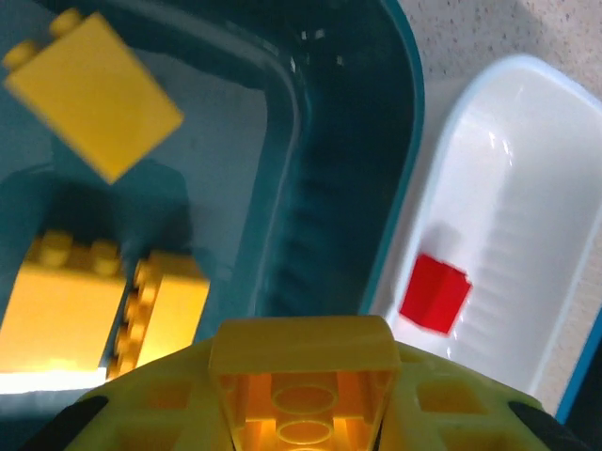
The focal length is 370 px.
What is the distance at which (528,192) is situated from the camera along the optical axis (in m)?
0.259

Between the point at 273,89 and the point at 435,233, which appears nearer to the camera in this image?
the point at 273,89

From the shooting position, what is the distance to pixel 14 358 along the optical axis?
0.389ft

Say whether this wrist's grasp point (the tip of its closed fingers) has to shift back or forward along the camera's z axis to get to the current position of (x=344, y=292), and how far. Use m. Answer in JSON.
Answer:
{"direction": "forward", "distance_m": 0.060}

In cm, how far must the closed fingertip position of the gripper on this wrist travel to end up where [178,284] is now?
6.8

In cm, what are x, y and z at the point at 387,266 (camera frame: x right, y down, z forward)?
(3.6, 1.7, 15.3)

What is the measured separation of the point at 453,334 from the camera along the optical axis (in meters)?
0.291

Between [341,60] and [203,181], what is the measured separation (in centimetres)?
7.8

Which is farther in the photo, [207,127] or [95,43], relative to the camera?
[207,127]

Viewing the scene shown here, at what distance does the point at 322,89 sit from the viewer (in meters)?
0.168

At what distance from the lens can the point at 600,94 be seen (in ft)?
1.026

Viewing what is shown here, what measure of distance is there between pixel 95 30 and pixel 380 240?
0.116 meters

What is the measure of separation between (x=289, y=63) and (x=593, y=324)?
1.655 feet

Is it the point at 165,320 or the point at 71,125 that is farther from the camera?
the point at 165,320

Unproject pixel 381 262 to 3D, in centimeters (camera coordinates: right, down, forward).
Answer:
(3.1, 1.5, 14.3)

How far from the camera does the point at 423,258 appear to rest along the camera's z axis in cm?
23.6

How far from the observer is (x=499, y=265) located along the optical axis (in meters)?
0.272

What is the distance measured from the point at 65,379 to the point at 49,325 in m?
0.023

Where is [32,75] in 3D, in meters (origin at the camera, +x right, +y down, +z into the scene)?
(-0.076, -0.042, 0.102)

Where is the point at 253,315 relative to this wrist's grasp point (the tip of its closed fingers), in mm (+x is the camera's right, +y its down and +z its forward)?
(-27, 14, 103)

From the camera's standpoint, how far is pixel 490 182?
265 mm

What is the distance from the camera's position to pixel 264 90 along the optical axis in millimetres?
167

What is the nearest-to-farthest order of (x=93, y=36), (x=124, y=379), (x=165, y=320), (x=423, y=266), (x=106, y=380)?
(x=124, y=379) → (x=93, y=36) → (x=165, y=320) → (x=106, y=380) → (x=423, y=266)

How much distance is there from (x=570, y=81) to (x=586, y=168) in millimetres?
78

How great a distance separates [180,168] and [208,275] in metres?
0.053

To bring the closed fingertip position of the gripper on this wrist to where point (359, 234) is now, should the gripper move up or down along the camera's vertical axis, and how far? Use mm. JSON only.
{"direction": "up", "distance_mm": 30}

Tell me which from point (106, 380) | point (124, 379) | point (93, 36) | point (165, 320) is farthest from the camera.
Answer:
point (106, 380)
